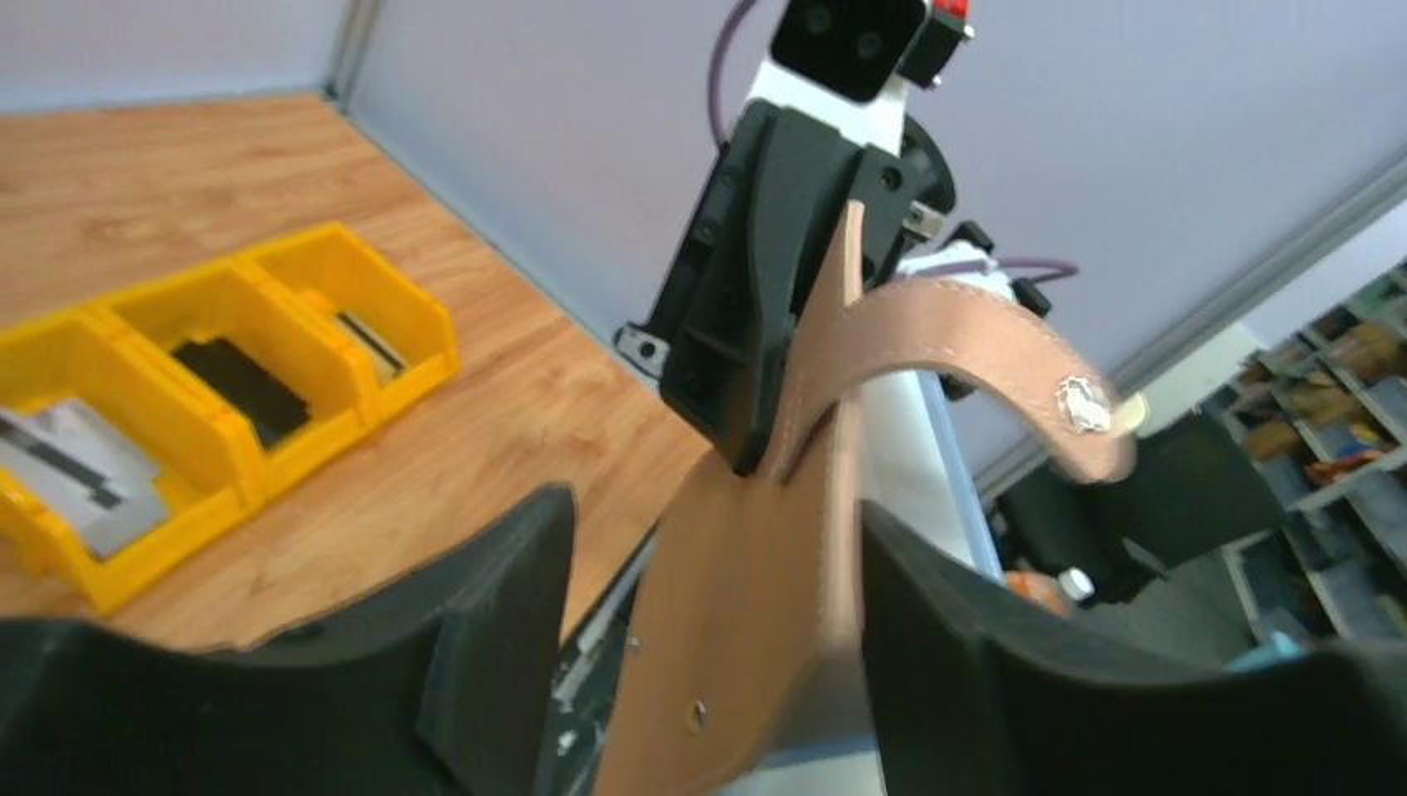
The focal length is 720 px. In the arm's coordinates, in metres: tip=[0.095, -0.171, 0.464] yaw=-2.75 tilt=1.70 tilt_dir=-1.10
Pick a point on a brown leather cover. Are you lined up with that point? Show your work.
Brown leather cover: pixel (745, 622)
Going straight down, the gripper lands: below the image
Error right in the image ≈ 0.014 m
Error up in the image ≈ -0.022 m, after correcting for the viewing angle (in raw pixels, the point is above the landing spot)
Image right, in the arm's axes = (cos(yaw), sin(yaw)) = (cos(-2.75), sin(-2.75)) = (-0.924, -0.382)
Image up, in the arm's axes = (-sin(yaw), cos(yaw)) = (0.382, -0.924)
Move = error right × image right + error up × image up = 0.014 × (-0.924, -0.382) + (-0.022) × (0.382, -0.924) = (-0.021, 0.015) m
New position = tip + move = (0.095, -0.171) + (-0.021, 0.015) = (0.074, -0.156) m
Distance to move = √((-0.021)² + 0.015²) = 0.026 m
Lined up (within 0.02 m)? 0.026 ≥ 0.02, so no
